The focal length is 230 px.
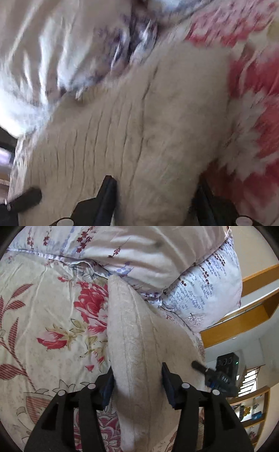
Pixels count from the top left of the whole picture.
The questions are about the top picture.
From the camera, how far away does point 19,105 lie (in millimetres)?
396

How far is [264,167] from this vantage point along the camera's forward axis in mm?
115

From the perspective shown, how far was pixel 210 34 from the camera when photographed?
0.19m

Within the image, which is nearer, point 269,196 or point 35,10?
point 269,196

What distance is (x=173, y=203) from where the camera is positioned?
10.1cm

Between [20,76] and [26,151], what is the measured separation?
27.6 cm

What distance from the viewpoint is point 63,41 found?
269 millimetres

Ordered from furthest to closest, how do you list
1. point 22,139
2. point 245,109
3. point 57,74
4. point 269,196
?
point 22,139 > point 57,74 > point 245,109 > point 269,196

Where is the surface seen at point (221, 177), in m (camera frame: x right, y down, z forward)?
(0.051, 0.040, 0.130)

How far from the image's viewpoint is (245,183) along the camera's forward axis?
0.386 feet

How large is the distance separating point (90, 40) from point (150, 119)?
172mm

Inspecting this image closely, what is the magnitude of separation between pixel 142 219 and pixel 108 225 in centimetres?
1.7

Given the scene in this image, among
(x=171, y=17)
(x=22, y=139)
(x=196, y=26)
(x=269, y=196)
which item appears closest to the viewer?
(x=269, y=196)

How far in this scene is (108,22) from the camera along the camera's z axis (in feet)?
0.83

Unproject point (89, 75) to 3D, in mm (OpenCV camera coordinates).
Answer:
(-69, -51, 303)

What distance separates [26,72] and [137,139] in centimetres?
27.3

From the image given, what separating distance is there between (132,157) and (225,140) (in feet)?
0.20

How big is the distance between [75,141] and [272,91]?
0.512 ft

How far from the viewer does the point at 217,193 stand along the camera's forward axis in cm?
12.6

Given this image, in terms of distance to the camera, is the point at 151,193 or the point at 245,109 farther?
the point at 245,109

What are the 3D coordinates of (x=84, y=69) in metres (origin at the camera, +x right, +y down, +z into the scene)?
(-0.074, -0.058, 0.294)

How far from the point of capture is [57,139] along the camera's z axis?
211 mm

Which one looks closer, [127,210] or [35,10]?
[127,210]
